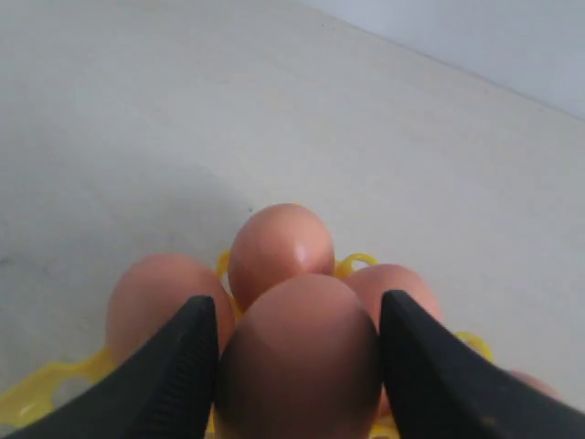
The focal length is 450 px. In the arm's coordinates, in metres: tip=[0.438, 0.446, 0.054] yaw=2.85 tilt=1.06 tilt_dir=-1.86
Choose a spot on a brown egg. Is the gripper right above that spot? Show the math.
Brown egg: pixel (302, 351)
Where the gripper would land: (296, 328)
Gap right in the picture ≈ 0.001 m
Gap up in the picture ≈ -0.012 m
Picture right, in the arm's axes = (cos(yaw), sin(yaw)) = (cos(2.85), sin(2.85)) = (-0.958, 0.287)
Picture up, in the arm's axes = (-sin(yaw), cos(yaw)) = (-0.287, -0.958)
Move = gap right × picture right + gap up × picture up = 0.001 × (-0.958, 0.287) + (-0.012) × (-0.287, -0.958) = (0.002, 0.012) m
Goal = tip + move = (0.438, 0.446) + (0.002, 0.012) = (0.440, 0.458) m
Distance to move = √(0.002² + 0.012²) = 0.012 m
Lined up (within 0.02 m)? 0.012 < 0.02, so yes
